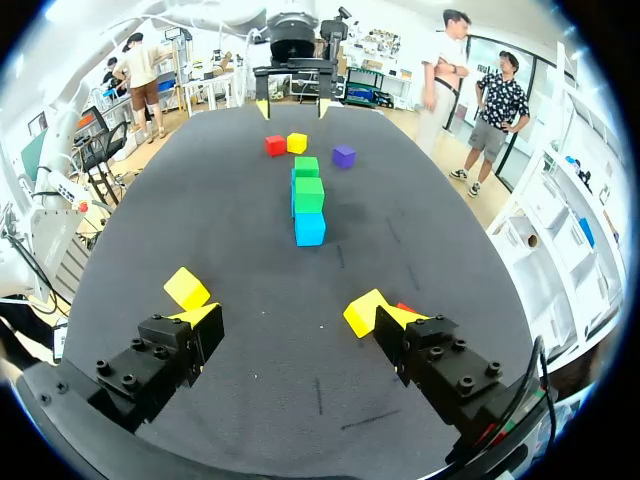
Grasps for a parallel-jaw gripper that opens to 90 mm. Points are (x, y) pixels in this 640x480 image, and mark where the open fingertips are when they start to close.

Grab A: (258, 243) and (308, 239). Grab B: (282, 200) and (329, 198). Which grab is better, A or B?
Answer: B

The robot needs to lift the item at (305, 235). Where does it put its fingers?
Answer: [[285, 213], [330, 212]]

